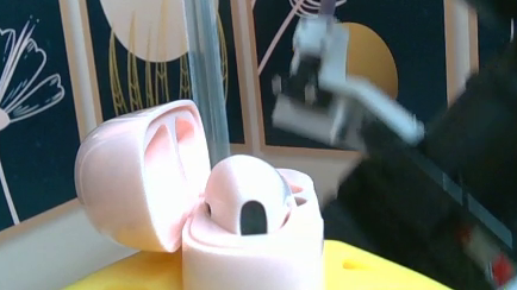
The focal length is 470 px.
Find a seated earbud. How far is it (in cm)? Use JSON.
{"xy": [249, 200], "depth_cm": 6.7}
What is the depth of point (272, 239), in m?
0.064
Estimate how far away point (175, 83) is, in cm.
81.8
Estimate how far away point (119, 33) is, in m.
0.710
